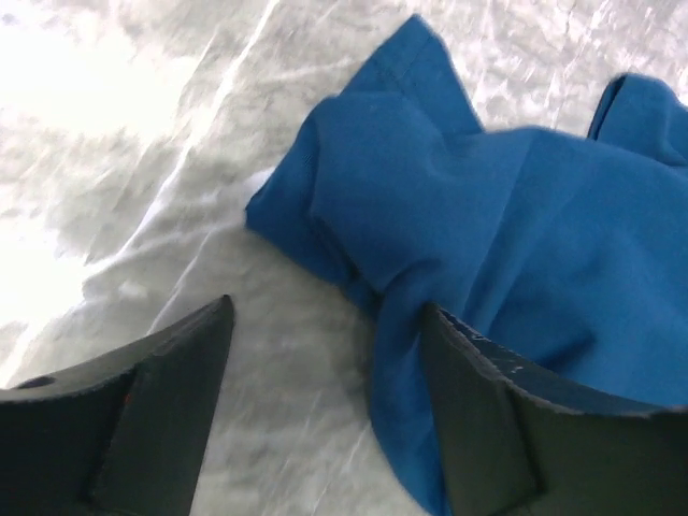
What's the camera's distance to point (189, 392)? 11.0cm
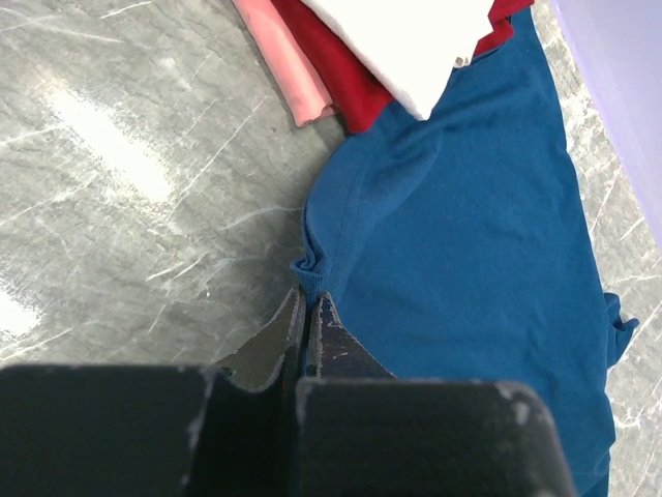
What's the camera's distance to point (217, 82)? 26.2cm
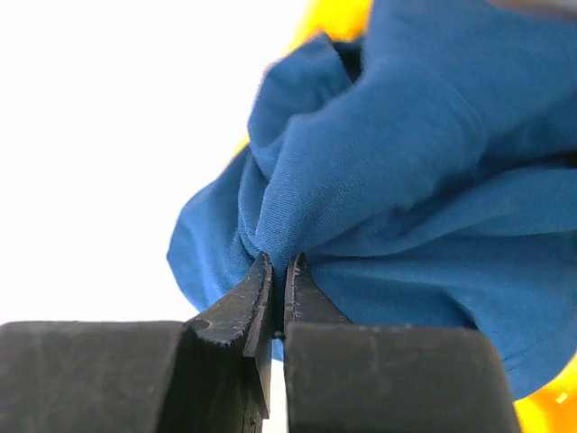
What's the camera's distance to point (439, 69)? 17.2cm
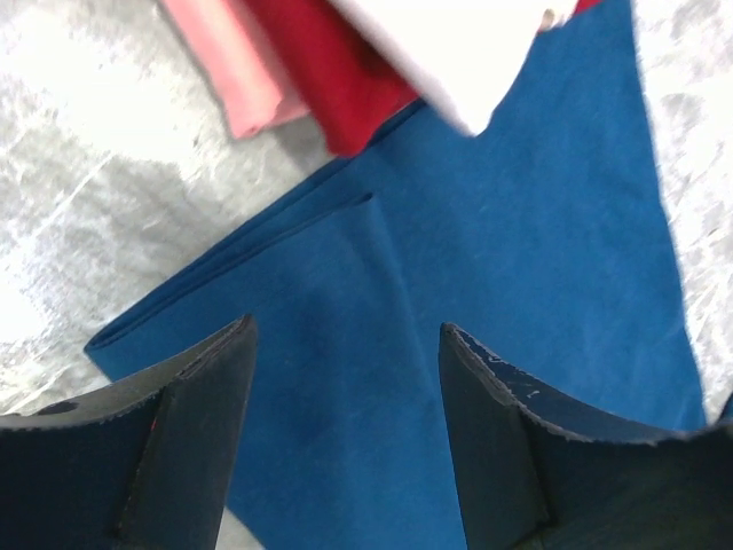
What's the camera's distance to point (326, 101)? 13.8cm
